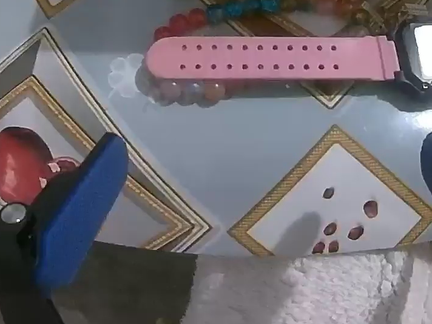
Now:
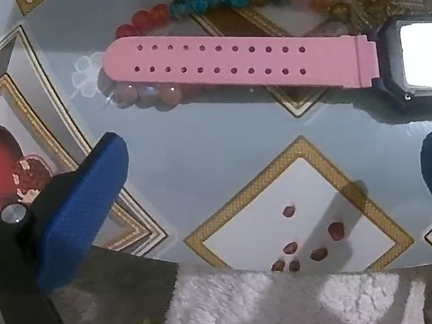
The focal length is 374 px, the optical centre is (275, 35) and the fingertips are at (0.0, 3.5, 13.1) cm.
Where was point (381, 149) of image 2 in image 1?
[404, 134]
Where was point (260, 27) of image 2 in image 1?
[289, 30]
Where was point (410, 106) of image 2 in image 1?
[427, 95]
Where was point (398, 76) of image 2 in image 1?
[416, 68]
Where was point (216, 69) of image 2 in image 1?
[259, 66]
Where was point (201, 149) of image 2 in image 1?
[244, 141]
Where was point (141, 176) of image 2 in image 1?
[184, 171]
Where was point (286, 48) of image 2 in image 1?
[320, 46]
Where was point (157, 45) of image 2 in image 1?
[201, 45]
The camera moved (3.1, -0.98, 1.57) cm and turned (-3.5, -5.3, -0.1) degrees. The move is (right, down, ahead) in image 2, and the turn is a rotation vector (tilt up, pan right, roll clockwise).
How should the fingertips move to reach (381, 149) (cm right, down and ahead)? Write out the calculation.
Same point in image 1: (404, 134)
Lens distortion: noticeable, but triangulation still works here
Corrected for the turn = (404, 134) rotated by (3.5, 5.3, 0.1) degrees = (442, 113)
Disparity in x = 442 - 381 = 61 px
Pixels from centre = 442 - 275 = 167 px
Depth = (focal length * move right - pixels from centre * move ahead) / disparity = (374 * 3.1 - 167 * 1.57) / 61 = (1159.4 - 262.19) / 61 = 897.21 / 61 = 14.7 cm
Right of the camera ≈ 4.5 cm
Down from the camera ≈ 4.7 cm
Offset = (right, down, depth) - fingertips = (4.5, 4.7, 14.7) - (0.0, 3.5, 13.1) = (4.5, 1.2, 1.6) cm
If I closed now, would that point be between the fingertips? maybe
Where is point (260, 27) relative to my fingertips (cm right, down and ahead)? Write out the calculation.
Same point in image 1: (289, 30)
Lens distortion: small
Corrected for the turn = (289, 30) rotated by (3.5, 5.3, 0.1) degrees = (324, 7)
Disparity in x = 324 - 260 = 64 px
Pixels from centre = 324 - 275 = 49 px
Depth = (focal length * move right - pixels from centre * move ahead) / disparity = (374 * 3.1 - 49 * 1.57) / 64 = (1159.4 - 76.93) / 64 = 1082.47 / 64 = 16.9 cm
Right of the camera = (x - centre x) * depth / focal length = (260 - 275) * 16.9 / 374 = -0.7 cm
Down from the camera = (y - centre y) * depth / focal length = (27 - 35) * 16.9 / 374 = -0.4 cm
Offset = (right, down, depth) - fingertips = (-0.7, -0.4, 16.9) - (0.0, 3.5, 13.1) = (-0.7, -3.9, 3.8) cm
If I closed now, would that point be between the fingertips? no
